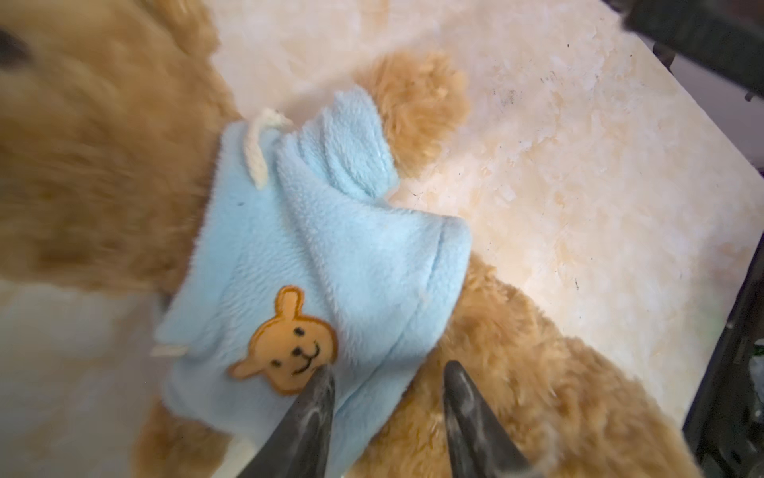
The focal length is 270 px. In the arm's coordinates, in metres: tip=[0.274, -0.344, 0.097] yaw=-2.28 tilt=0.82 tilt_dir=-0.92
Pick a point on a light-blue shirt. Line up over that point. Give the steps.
Light-blue shirt: pixel (314, 232)
Spot straight below the gripper: (383, 381)
Gap right in the picture ≈ -0.027 m
Gap up in the picture ≈ 0.045 m
Picture right, in the arm's axes = (cos(yaw), sin(yaw)) = (cos(-2.28), sin(-2.28)) = (-0.651, -0.759)
Picture up, in the arm's axes = (-sin(yaw), cos(yaw)) = (0.759, -0.651)
Move = gap right × picture right + gap up × picture up = -0.027 × (-0.651, -0.759) + 0.045 × (0.759, -0.651) = (0.052, -0.009) m
New position = tip + move = (0.274, -0.344) + (0.052, -0.009) = (0.326, -0.353) m
Distance to move = √(0.052² + (-0.009)²) = 0.053 m
Lined up before moving (within 0.02 m)? 0.053 ≥ 0.02, so no
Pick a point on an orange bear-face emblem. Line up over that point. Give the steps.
Orange bear-face emblem: pixel (289, 351)
Spot straight below the gripper: (383, 381)
Gap right in the picture ≈ -0.033 m
Gap up in the picture ≈ 0.010 m
Picture right, in the arm's axes = (cos(yaw), sin(yaw)) = (cos(-2.28), sin(-2.28)) = (-0.651, -0.759)
Picture up, in the arm's axes = (-sin(yaw), cos(yaw)) = (0.759, -0.651)
Move = gap right × picture right + gap up × picture up = -0.033 × (-0.651, -0.759) + 0.010 × (0.759, -0.651) = (0.029, 0.019) m
New position = tip + move = (0.274, -0.344) + (0.029, 0.019) = (0.303, -0.325) m
Distance to move = √(0.029² + 0.019²) = 0.035 m
Lined up before moving (within 0.02 m)? 0.035 ≥ 0.02, so no
